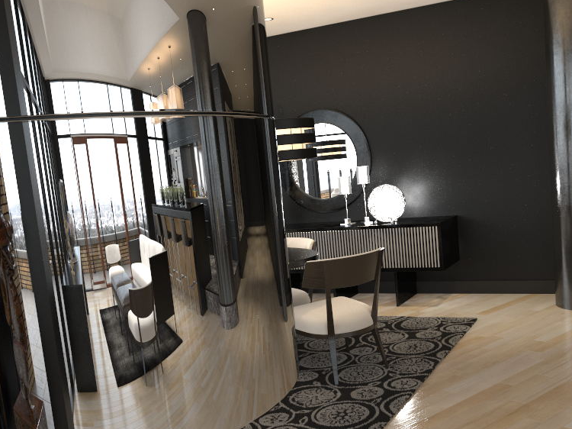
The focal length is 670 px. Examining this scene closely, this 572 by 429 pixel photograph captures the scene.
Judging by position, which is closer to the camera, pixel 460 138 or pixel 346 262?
pixel 346 262

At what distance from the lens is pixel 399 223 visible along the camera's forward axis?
6.20 meters

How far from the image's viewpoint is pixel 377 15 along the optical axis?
6.62 m

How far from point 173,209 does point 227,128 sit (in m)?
0.21

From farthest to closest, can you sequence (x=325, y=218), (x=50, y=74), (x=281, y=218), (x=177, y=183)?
1. (x=325, y=218)
2. (x=281, y=218)
3. (x=177, y=183)
4. (x=50, y=74)

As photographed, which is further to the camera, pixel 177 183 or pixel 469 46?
pixel 469 46

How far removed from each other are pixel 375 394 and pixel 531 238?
2.97 meters

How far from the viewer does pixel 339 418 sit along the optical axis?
3544 millimetres

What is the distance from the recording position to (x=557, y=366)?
161 inches

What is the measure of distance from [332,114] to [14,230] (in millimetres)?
6044

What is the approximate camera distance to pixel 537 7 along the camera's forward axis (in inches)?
234

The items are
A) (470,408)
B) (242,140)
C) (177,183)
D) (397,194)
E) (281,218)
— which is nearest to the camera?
(177,183)

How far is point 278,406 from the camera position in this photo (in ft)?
12.6

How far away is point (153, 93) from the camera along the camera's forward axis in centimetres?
114

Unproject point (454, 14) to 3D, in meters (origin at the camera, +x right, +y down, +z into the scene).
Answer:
(1.54, -1.82, 6.28)

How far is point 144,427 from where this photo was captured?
111cm

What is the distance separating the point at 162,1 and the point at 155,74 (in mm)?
122

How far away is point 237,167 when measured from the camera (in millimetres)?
1294

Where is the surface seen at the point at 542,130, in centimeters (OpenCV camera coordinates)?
(229, -75, 601)

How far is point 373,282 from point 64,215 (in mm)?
6016

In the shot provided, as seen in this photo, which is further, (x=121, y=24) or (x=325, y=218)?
(x=325, y=218)

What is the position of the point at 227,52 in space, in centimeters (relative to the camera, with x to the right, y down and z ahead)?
(-11, -30, 128)

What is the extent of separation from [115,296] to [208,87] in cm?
41
